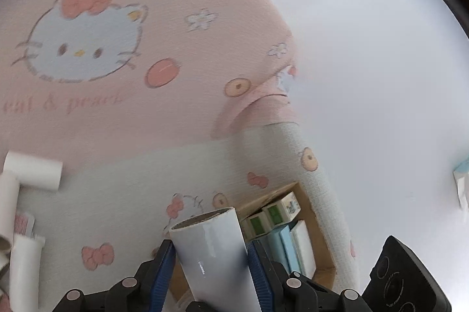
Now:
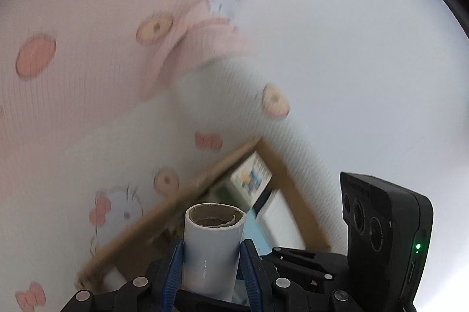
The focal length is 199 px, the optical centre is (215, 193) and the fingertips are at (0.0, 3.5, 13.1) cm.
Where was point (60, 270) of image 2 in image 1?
[135, 241]
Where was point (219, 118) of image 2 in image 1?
[270, 165]
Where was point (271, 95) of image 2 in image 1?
[308, 155]
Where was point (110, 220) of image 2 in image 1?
[181, 216]
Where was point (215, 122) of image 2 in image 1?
[266, 167]
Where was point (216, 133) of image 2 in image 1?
[264, 175]
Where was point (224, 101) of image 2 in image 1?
[275, 153]
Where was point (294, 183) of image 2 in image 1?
[315, 216]
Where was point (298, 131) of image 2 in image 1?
[322, 181]
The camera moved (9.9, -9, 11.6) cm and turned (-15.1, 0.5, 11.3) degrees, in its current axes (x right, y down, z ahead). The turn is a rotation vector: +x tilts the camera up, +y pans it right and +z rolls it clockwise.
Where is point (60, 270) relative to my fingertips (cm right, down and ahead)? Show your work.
Same point in image 1: (135, 241)
Lens distortion: too large to triangulate
Depth: about 21.1 cm
Right of the camera: about -22.9 cm
Down from the camera: about 11.3 cm
From the fingertips = (right, down, depth) - fingertips = (-22.9, 11.3, 21.1) - (0.0, 3.5, 13.1) = (-22.9, 7.8, 8.0) cm
Would closing now pinch that exact spot? no
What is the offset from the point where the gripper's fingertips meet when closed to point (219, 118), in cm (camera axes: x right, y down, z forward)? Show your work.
Same point in image 1: (270, 165)
Lens distortion: too large to triangulate
Depth: about 32.7 cm
Right of the camera: about 0.7 cm
Down from the camera: about -13.0 cm
From the fingertips = (right, down, depth) - fingertips = (0.7, -13.0, 32.7) - (0.0, 3.5, 13.1) = (0.7, -16.5, 19.6) cm
Would closing now pinch that exact spot? no
